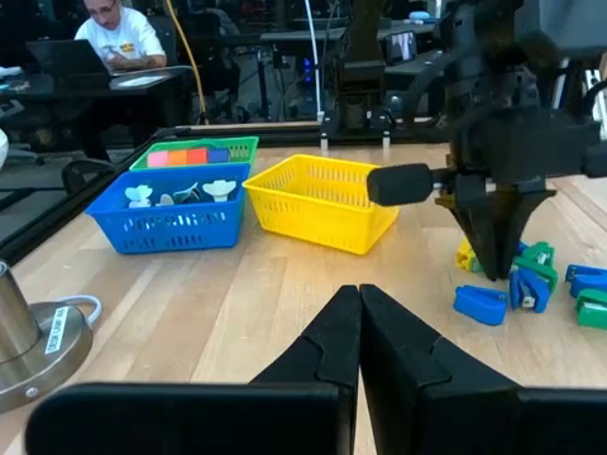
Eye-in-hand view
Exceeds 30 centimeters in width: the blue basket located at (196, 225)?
No.

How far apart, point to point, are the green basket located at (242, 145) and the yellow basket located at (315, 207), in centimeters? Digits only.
24.0

